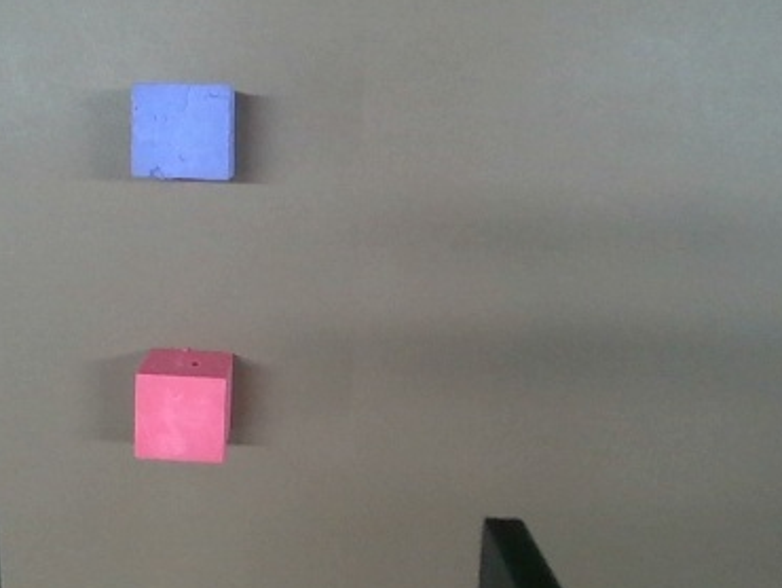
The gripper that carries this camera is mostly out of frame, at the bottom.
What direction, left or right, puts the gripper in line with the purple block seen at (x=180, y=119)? Left
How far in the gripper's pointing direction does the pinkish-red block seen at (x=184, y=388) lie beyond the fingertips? About 37.0 centimetres
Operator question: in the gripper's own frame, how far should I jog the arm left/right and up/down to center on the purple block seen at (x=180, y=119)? Left: 6.0 centimetres; up: 11.5 centimetres
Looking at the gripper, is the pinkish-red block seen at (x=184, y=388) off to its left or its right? Left
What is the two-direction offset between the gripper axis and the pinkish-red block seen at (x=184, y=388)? Left: 6.1 centimetres; down: 5.8 centimetres
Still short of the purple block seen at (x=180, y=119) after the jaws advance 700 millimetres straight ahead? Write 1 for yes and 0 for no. 0
